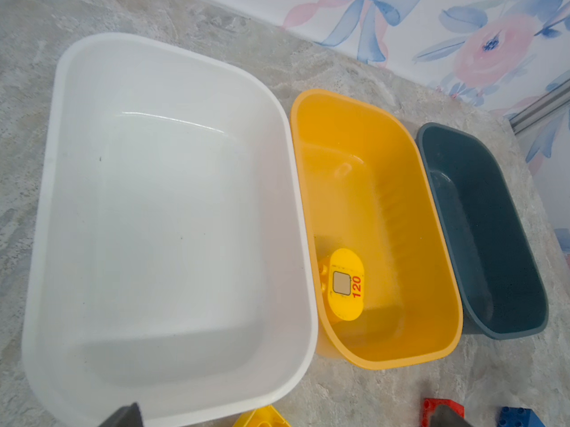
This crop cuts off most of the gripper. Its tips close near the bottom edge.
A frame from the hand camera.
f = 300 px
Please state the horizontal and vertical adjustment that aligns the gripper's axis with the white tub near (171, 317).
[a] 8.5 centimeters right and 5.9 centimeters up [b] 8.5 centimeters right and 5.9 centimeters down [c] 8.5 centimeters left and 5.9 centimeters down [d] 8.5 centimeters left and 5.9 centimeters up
[c] 8.5 centimeters left and 5.9 centimeters down

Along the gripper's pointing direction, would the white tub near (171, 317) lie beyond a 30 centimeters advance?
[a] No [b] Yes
[a] No

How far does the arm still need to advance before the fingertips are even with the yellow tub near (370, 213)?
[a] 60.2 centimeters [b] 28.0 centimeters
[b] 28.0 centimeters

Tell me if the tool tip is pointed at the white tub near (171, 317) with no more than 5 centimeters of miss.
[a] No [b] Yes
[a] No

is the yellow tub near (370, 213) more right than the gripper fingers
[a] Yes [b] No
[a] Yes

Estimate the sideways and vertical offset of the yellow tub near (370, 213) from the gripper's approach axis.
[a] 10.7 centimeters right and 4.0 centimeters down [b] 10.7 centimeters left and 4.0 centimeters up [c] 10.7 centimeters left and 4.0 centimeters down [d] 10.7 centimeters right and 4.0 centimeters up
[a] 10.7 centimeters right and 4.0 centimeters down

